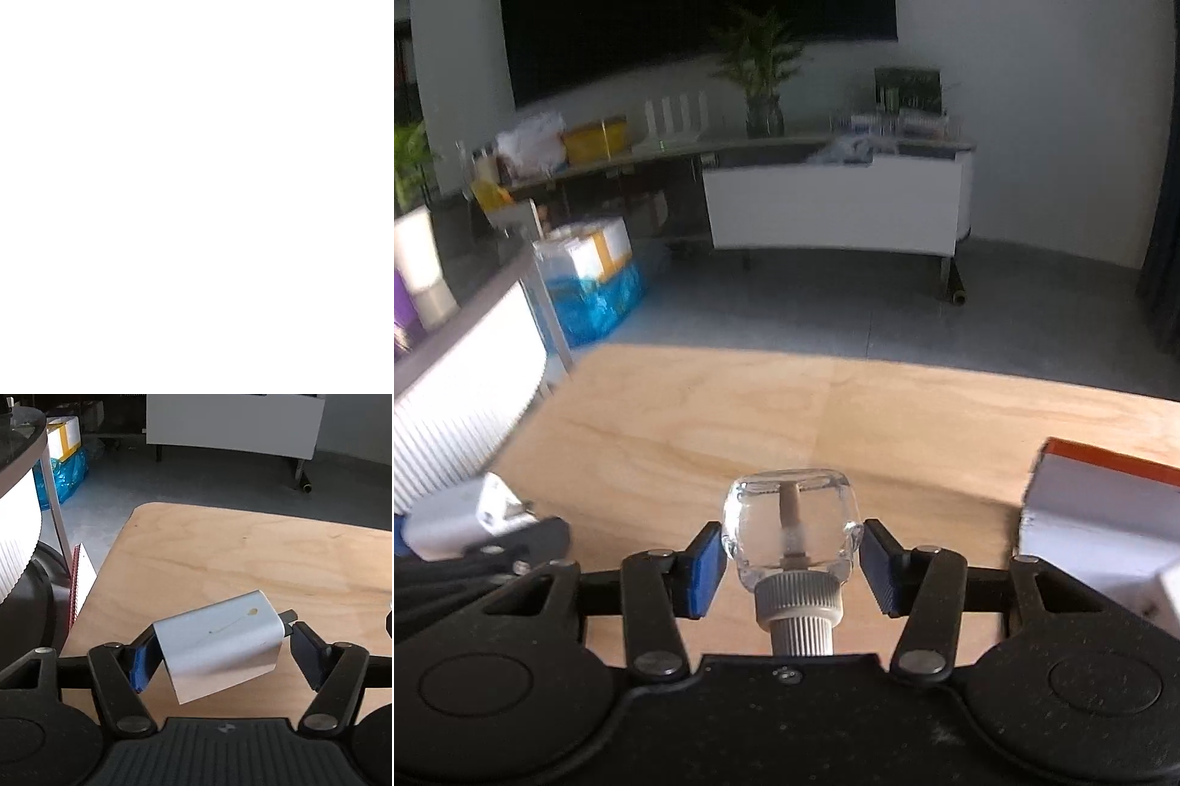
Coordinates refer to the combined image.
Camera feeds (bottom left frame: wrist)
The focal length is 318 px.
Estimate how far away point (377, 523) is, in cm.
108.8
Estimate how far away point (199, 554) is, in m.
0.288
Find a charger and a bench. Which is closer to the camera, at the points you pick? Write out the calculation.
Charger: at (220, 649), depth ~ 12.0 cm
Bench: at (231, 557), depth ~ 29.1 cm
Comparison: 12.0 < 29.1
Answer: charger
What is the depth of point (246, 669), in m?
0.132
